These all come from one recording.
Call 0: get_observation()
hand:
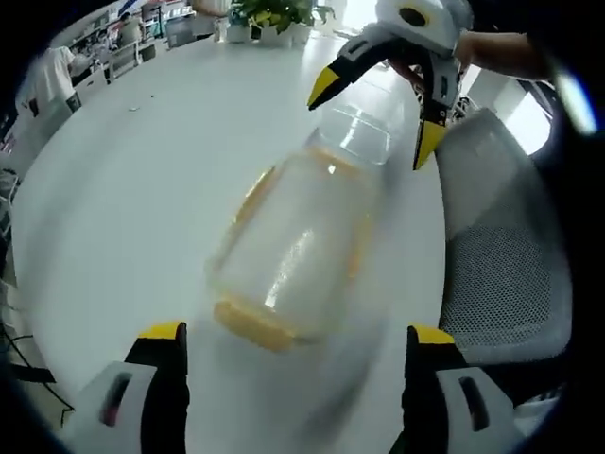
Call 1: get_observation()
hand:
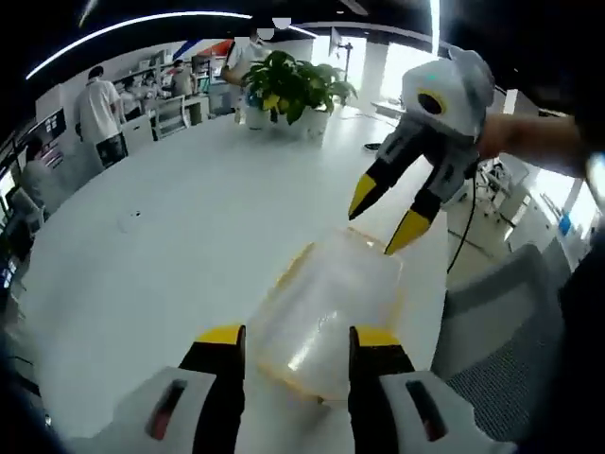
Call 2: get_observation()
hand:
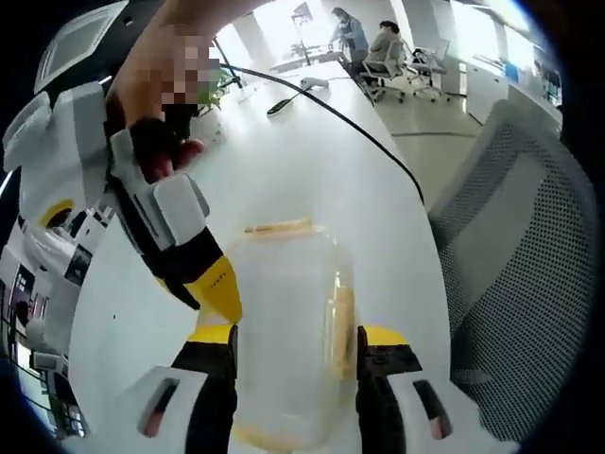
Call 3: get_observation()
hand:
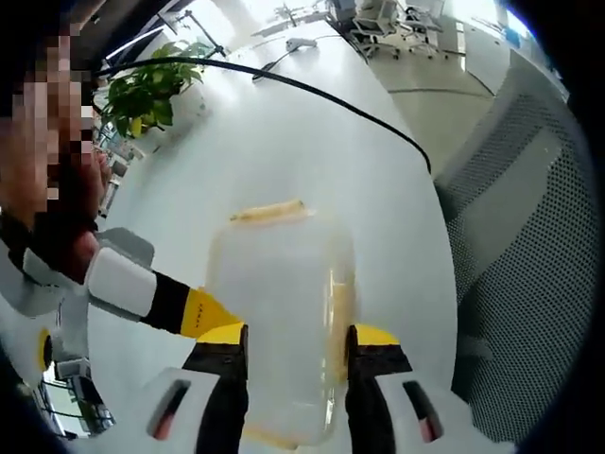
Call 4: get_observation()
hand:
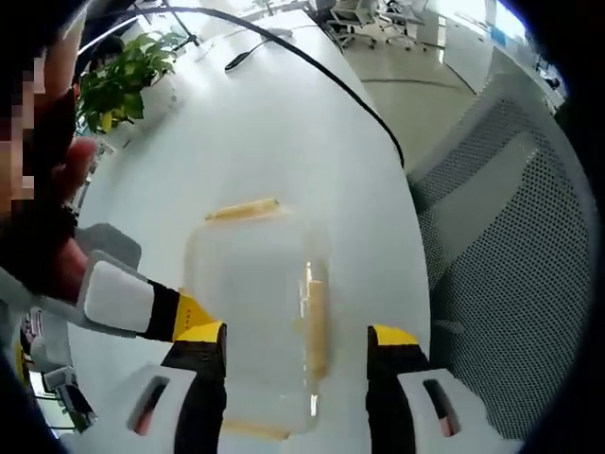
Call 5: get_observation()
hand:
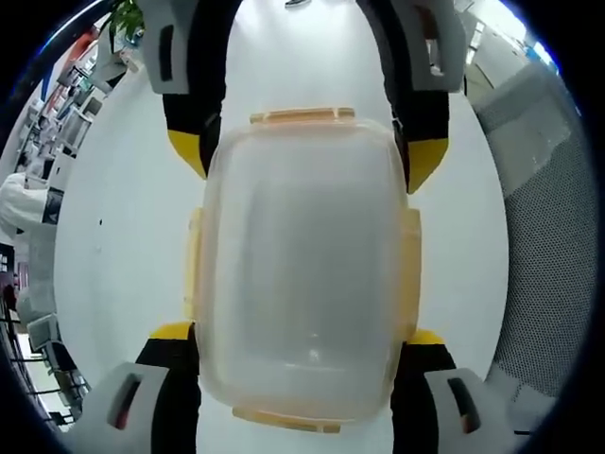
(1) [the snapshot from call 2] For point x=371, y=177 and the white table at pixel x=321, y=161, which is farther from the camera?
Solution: The white table at pixel x=321, y=161, I'd say.
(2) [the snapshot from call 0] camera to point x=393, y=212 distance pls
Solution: The camera is 21.5cm from point x=393, y=212.
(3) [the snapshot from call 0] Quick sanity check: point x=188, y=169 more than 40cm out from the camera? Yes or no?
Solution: no
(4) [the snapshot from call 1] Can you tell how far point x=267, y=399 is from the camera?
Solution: Roughly 15.4cm from the viewpoint.
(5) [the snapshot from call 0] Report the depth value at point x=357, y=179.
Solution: Around 22.7cm.
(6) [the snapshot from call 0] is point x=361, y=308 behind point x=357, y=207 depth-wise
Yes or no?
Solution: no
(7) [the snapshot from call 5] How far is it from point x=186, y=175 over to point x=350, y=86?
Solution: Around 22.3cm.
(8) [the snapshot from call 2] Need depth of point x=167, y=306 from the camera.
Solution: Close to 25.8cm.
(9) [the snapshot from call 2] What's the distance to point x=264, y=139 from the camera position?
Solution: It's about 47.0cm away.
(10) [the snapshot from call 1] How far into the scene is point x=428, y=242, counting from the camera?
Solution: Roughly 33.7cm from the viewpoint.
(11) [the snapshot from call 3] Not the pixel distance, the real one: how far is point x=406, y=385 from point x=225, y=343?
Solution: Just about 8.0cm.
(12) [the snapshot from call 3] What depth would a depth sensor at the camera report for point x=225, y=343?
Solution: The depth is 8.0cm.
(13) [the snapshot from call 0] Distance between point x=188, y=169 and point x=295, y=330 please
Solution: The distance is about 20.3cm.
